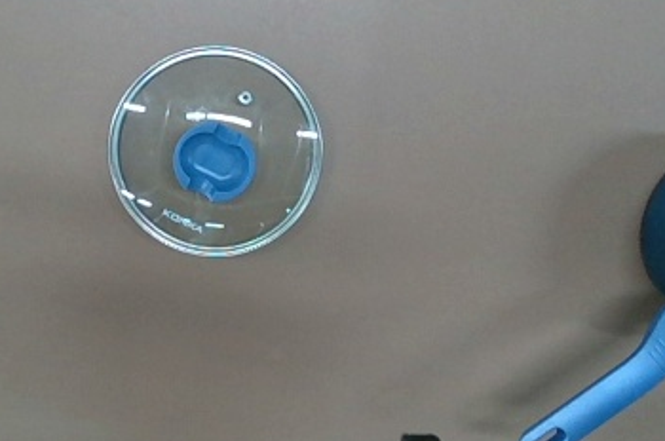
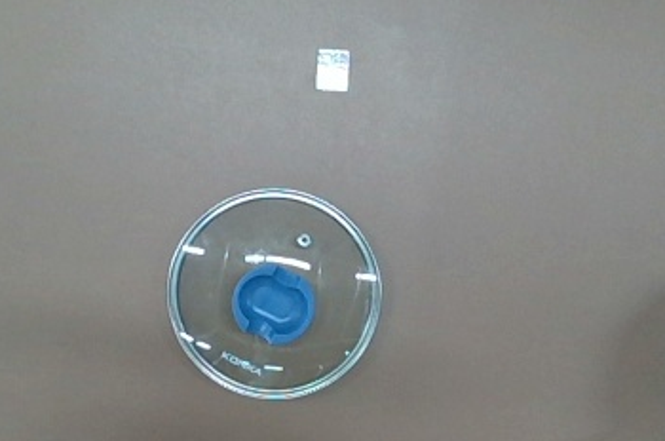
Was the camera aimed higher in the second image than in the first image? yes
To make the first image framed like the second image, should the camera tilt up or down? up
